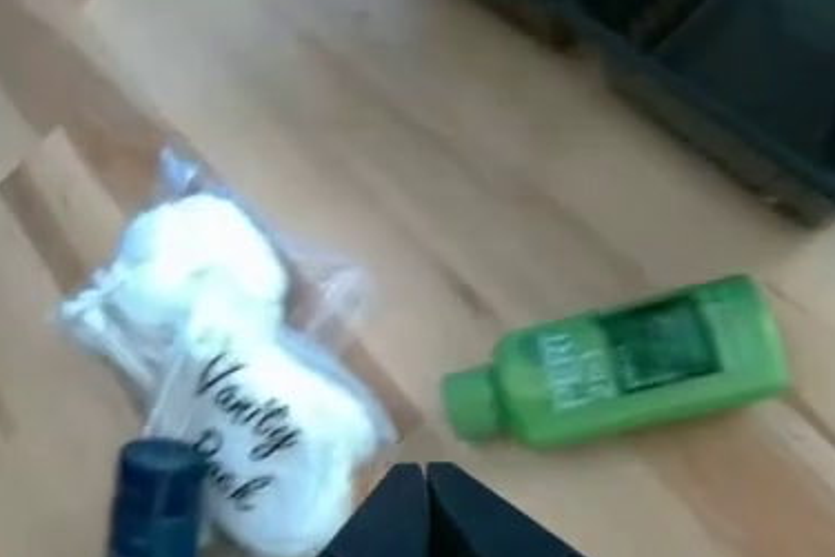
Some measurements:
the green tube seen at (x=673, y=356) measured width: 0.037 m.
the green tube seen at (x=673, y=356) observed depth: 0.204 m.
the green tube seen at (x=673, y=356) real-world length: 0.095 m.
